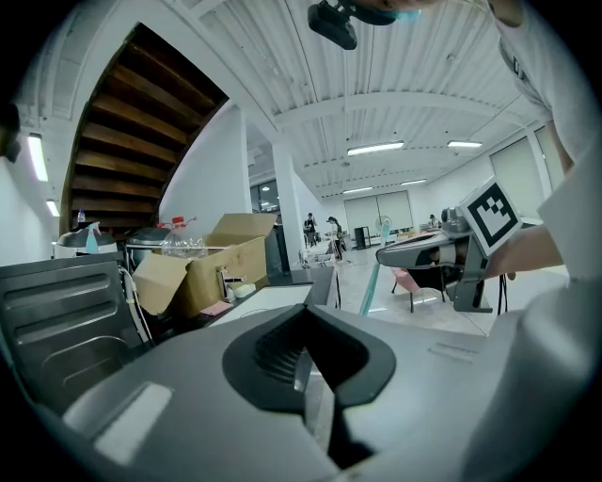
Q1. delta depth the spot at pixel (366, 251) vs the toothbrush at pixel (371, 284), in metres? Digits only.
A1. 4.3

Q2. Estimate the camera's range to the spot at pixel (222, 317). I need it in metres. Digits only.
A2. 0.4

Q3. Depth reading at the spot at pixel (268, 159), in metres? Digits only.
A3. 5.4

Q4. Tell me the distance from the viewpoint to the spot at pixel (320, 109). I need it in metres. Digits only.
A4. 1.5

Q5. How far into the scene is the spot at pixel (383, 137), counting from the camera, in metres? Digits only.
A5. 2.3

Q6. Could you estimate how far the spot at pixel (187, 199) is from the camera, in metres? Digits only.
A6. 1.4

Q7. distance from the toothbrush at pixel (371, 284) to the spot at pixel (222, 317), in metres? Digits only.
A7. 0.5

